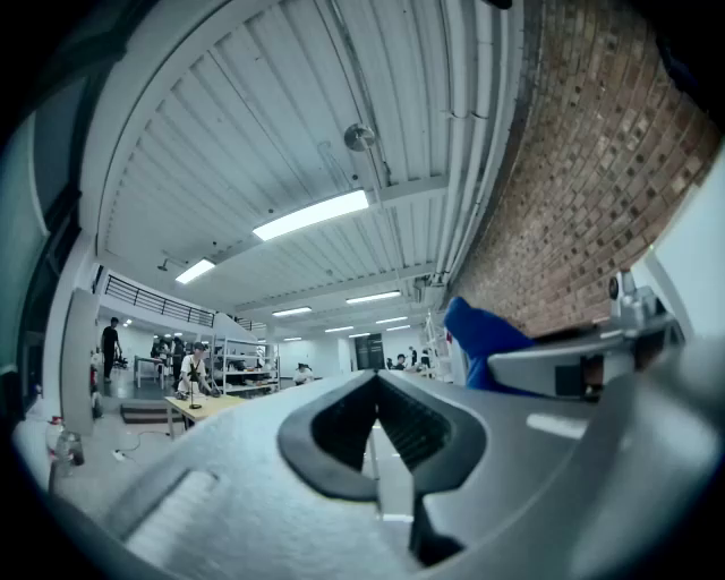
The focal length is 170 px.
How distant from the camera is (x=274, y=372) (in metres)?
4.612

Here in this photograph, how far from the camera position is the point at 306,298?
367.9cm

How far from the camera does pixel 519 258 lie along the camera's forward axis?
1.161 m

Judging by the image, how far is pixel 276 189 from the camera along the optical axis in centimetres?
140.8

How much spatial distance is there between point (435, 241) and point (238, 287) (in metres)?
4.000

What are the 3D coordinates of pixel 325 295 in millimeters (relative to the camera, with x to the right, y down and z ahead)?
(-943, 171, 3649)

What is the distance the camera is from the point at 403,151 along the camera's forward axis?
122.4 cm

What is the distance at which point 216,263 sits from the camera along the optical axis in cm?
202.2

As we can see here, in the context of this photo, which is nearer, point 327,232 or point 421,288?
point 327,232

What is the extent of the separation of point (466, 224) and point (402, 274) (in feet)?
5.413

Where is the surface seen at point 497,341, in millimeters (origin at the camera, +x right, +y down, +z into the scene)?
(110, 46, 121)

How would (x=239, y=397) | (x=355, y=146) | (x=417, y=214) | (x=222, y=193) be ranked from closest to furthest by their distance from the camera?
(x=355, y=146)
(x=222, y=193)
(x=417, y=214)
(x=239, y=397)

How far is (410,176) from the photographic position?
146.8 cm

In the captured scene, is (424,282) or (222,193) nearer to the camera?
(222,193)

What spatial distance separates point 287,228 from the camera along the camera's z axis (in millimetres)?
1466

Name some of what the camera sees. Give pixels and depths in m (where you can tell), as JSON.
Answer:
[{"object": "blue cloth", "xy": [480, 339], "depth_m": 0.130}, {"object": "light strip", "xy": [312, 213], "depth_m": 1.353}, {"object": "table", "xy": [203, 404]}]

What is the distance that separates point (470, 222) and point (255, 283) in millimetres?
3821

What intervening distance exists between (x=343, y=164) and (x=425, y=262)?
2.330m
